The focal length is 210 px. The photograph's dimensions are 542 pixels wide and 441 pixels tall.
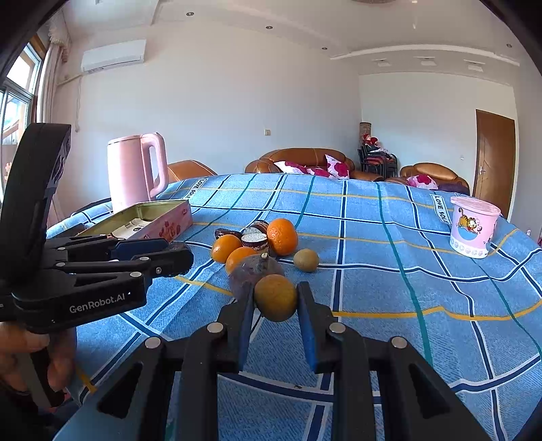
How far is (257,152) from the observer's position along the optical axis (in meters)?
2.725

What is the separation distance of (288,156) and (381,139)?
94.37 inches

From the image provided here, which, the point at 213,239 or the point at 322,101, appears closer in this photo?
the point at 213,239

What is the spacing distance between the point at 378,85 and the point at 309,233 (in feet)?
15.708

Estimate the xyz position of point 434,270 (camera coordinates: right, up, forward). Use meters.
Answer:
(0.205, -0.047, 0.205)

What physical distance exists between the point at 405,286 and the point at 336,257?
0.097 m

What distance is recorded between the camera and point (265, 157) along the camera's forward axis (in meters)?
2.670

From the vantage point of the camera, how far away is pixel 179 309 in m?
0.170

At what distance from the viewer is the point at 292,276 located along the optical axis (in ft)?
0.734

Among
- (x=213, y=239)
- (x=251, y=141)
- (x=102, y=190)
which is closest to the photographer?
(x=213, y=239)

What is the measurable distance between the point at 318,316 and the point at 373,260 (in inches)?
7.38

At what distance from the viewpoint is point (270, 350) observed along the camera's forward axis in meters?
0.135

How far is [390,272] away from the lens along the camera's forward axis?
210 mm

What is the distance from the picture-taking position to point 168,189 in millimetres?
586

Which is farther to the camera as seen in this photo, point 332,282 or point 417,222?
point 417,222

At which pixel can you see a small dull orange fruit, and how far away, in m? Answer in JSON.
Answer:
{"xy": [275, 298], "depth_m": 0.104}

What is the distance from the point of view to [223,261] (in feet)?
0.809

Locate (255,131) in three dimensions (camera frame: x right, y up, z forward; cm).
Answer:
(-24.2, 139.5, 260.8)
